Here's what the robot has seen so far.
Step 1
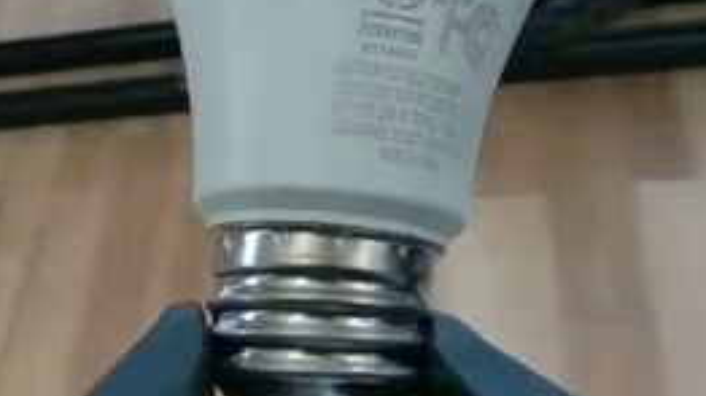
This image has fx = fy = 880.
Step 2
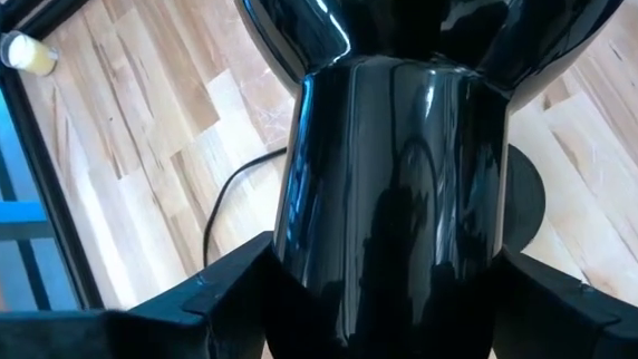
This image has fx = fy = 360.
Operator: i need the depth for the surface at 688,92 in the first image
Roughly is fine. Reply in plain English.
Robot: Close to 53cm.
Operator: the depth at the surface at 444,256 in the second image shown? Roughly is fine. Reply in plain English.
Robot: That's 7cm.
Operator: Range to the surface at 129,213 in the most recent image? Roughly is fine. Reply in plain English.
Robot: Around 50cm.
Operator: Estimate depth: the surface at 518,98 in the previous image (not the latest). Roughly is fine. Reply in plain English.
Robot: That's 54cm.
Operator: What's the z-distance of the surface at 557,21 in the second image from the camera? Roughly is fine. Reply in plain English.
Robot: Maybe 7cm.
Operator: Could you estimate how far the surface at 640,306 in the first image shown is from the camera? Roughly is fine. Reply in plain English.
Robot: 45cm.
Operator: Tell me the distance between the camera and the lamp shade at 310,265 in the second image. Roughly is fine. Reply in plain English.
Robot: That's 8cm.
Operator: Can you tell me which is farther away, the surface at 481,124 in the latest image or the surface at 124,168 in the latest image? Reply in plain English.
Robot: The surface at 124,168 in the latest image is deeper.
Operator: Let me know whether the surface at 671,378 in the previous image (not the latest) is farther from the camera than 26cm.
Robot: Yep.
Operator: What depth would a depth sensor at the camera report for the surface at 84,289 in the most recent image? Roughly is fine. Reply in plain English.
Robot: The camera is 49cm from the surface at 84,289 in the most recent image.
